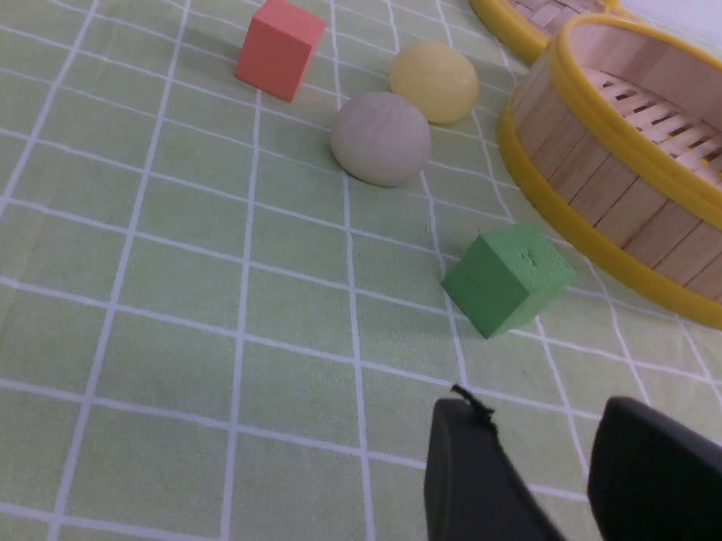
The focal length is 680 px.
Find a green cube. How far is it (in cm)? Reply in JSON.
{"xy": [514, 273], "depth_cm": 27.9}
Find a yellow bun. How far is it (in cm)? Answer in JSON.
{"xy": [434, 74], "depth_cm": 38.7}
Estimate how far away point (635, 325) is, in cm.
34.2
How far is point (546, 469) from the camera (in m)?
0.258
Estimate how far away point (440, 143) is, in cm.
40.0
